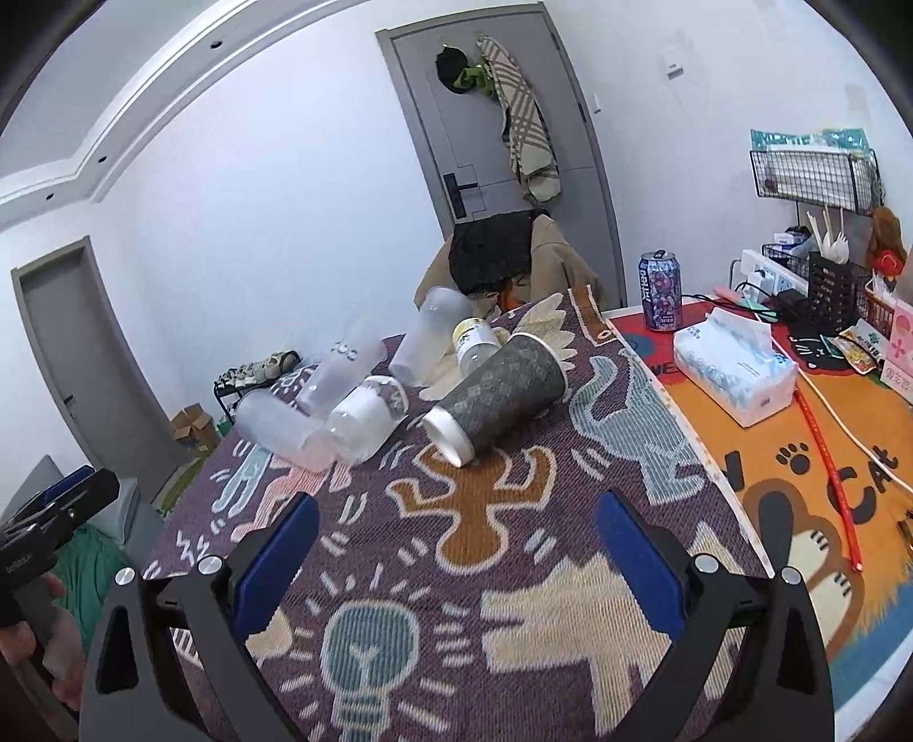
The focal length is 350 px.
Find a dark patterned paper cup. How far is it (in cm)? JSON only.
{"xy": [521, 379], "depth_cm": 32.8}
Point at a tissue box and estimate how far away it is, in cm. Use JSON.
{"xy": [727, 354], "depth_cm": 27.7}
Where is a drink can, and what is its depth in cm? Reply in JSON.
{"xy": [657, 269], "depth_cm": 40.7}
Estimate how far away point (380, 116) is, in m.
1.303
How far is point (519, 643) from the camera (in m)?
0.176
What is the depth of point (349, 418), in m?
0.370
